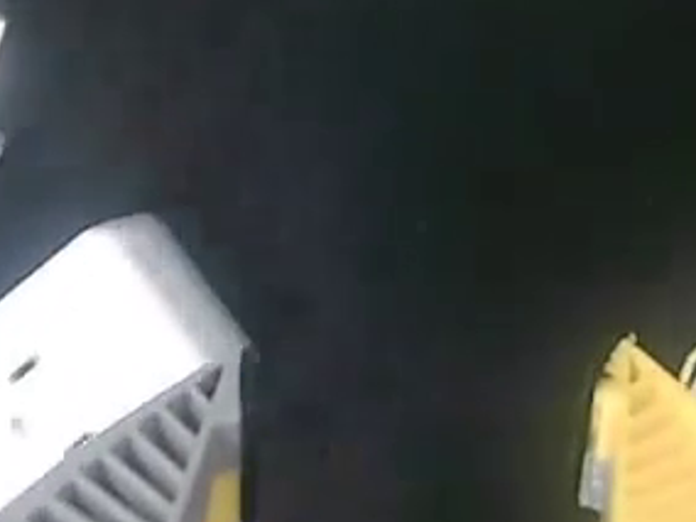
Estimate the camera's range to point (481, 8). In m, please.
0.154
What distance separates the white outlet block at (33, 368) from the camera, in m?
0.143
If I'm looking through this camera, how far away is point (40, 113), in m?
0.161
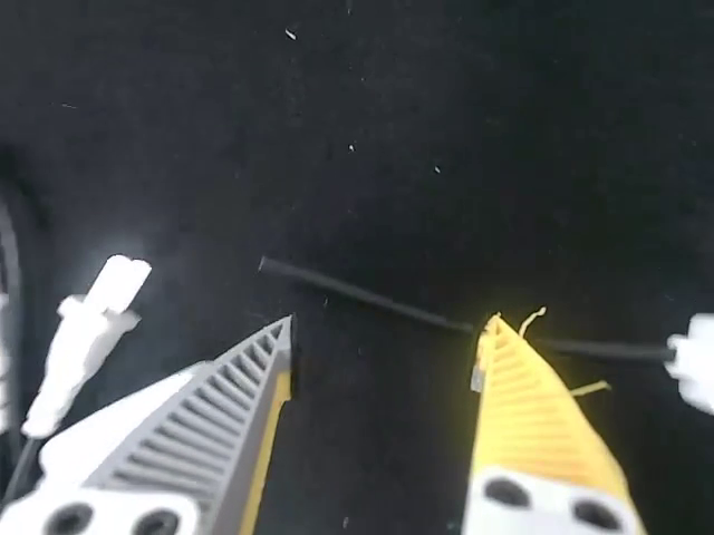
Estimate the camera's range to point (688, 56). In m, please.
0.170
What distance separates the loose white plug at (83, 334) from the camera, in m?
0.141
If I'm looking through this camera, how far away is point (449, 369), in m?
0.161
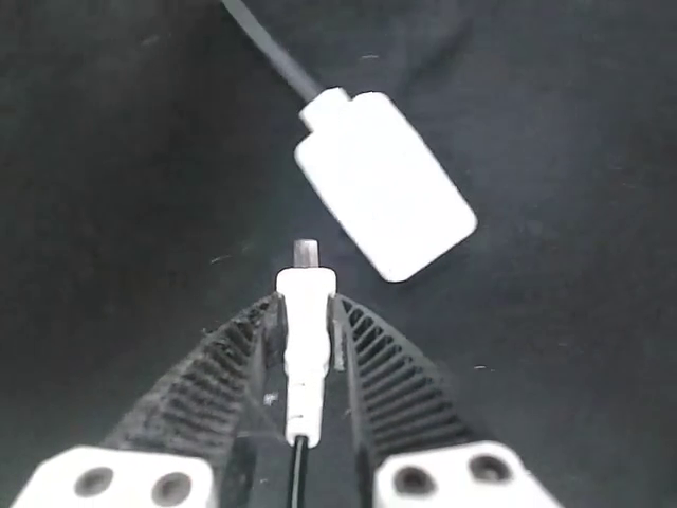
Estimate the camera's range to point (522, 396). In m, please.
0.170
What distance separates the white two-prong plug at (306, 332) from the camera, in m?
0.122
If I'm looking through this camera, how far away is the white outlet socket at (386, 201), in m?
0.140
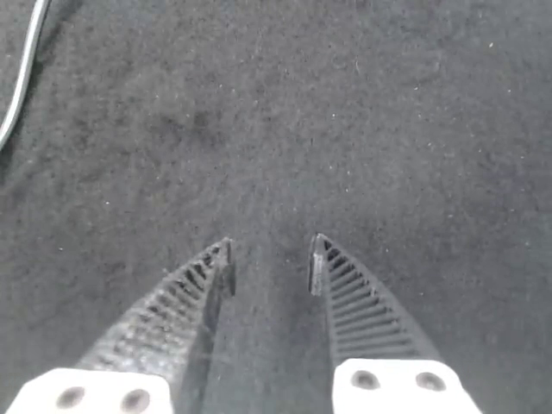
Estimate the camera's range to point (84, 140). In m, please.
0.166
What distance separates the black cloth at (387, 103) from the camera, in m?
0.159
If I'm looking through this camera, how far away is point (200, 201), in m?
0.158
